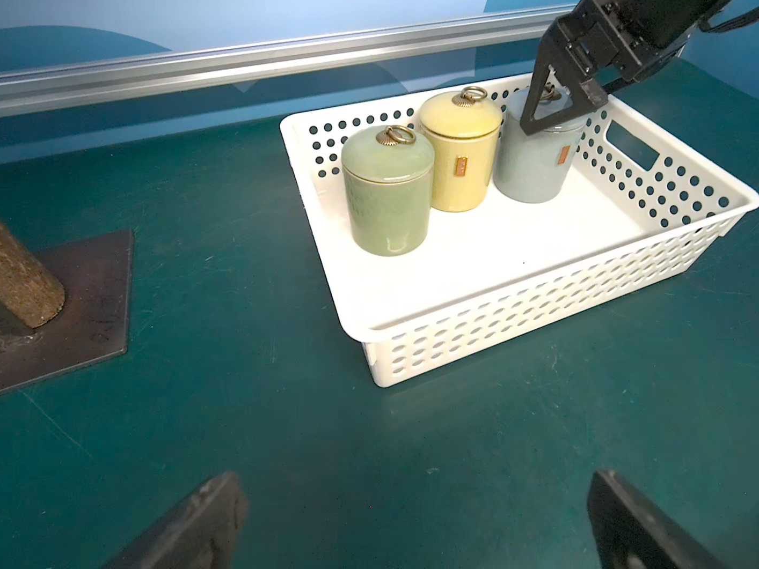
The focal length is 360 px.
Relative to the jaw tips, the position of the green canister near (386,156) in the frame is higher.
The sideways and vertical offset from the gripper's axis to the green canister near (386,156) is 25 mm left and 37 mm up.
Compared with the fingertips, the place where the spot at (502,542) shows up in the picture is lower.
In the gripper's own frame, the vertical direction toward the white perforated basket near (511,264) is down.
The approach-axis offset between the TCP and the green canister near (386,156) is 235 mm.
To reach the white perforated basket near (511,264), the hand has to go right.
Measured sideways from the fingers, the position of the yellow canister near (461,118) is 40 mm right.
